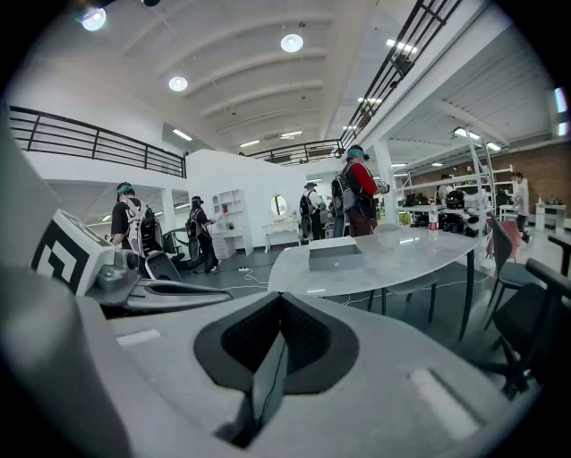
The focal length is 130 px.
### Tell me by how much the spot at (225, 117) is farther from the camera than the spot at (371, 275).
4.47 m farther.

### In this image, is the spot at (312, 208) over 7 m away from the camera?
No

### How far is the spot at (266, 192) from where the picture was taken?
About 3.77 m from the camera.

